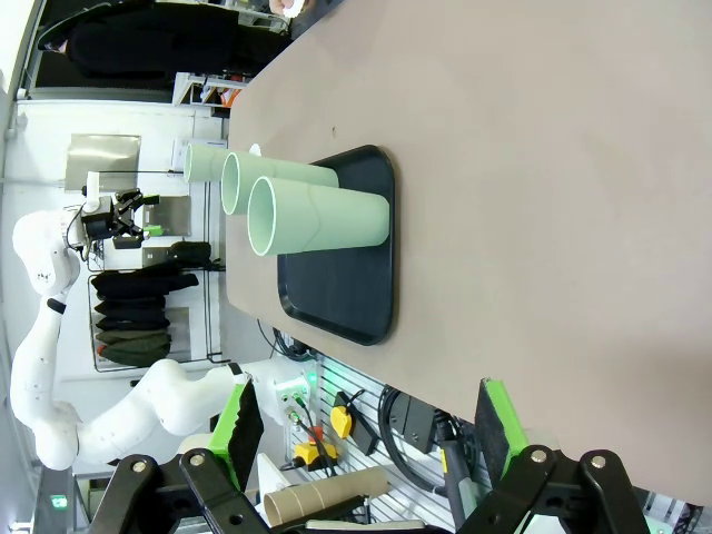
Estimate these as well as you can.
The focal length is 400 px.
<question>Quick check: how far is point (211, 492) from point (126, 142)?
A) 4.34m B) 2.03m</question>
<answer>A</answer>
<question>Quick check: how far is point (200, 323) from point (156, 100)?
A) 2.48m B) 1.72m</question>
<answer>A</answer>
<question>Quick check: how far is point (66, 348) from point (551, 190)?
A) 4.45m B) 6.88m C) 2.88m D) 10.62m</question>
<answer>A</answer>
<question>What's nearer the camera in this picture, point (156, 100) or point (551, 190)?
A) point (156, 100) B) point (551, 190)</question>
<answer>B</answer>
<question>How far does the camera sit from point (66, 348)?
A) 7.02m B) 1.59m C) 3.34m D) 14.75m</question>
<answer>C</answer>
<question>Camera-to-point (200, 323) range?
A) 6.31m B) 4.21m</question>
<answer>B</answer>
